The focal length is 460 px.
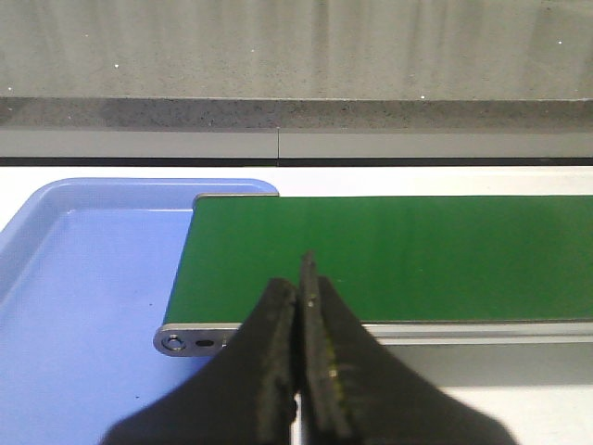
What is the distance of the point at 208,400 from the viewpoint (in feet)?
0.201

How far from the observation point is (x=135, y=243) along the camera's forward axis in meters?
0.461

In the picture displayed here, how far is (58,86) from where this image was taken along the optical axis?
0.558 metres

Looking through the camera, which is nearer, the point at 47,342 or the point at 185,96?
the point at 47,342

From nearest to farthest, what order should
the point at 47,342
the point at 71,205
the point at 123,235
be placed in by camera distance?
1. the point at 47,342
2. the point at 123,235
3. the point at 71,205

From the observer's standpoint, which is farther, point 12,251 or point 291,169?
point 291,169

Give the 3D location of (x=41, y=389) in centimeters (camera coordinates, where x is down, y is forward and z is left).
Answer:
(13.3, 32.9, 18.3)

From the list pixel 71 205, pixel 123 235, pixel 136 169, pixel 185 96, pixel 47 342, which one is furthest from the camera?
pixel 136 169

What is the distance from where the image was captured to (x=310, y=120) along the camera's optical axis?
56.0cm

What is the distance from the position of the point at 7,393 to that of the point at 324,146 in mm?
410

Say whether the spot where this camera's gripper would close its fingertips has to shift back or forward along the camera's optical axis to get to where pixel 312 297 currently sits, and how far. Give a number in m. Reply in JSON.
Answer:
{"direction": "back", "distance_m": 0.017}

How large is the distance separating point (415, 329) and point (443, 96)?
0.336 m

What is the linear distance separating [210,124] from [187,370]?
312 millimetres

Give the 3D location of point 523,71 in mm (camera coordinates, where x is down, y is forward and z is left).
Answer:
(-180, 628, -307)

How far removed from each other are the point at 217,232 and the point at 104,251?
14.4 cm

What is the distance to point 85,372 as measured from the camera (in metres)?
0.342

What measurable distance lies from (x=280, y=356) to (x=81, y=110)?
0.552 m

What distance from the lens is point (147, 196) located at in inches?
19.72

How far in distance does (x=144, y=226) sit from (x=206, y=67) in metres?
0.253

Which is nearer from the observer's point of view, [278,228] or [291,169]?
[278,228]

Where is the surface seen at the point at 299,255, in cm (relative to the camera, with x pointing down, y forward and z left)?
(4.0, 35.7, -0.2)

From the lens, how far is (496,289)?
0.332 metres

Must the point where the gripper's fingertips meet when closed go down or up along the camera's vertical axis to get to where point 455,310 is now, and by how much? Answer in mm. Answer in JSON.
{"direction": "down", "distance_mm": 40}

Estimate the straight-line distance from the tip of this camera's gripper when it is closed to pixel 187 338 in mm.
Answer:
204

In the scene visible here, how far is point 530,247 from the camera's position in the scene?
0.372 metres

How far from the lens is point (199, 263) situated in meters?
0.347

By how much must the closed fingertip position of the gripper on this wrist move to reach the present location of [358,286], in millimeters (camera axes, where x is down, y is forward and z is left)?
(26, 215, -45)
